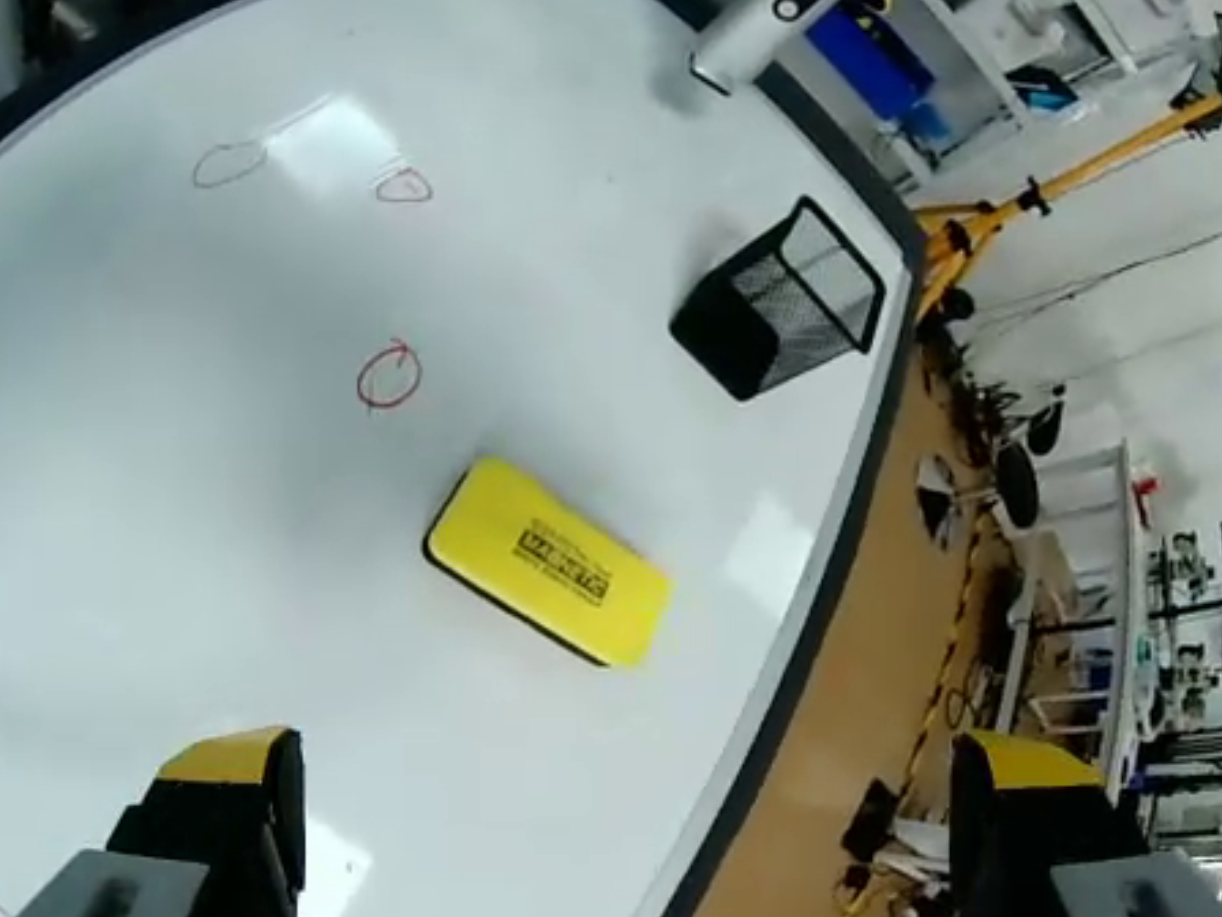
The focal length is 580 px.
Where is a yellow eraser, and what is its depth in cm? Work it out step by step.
Location: (500, 536)
Endpoints: (521, 614), (585, 519)
Span in pixels = sqrt((585 - 521)^2 + (614 - 519)^2) = 115 px
True span ≈ 5.0 cm
Depth = focal length * true span / span in pixels = 580 * 5.0 / 115 = 25.2 cm
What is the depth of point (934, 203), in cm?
176.0
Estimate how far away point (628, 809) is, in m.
0.259
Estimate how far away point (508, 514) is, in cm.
23.5
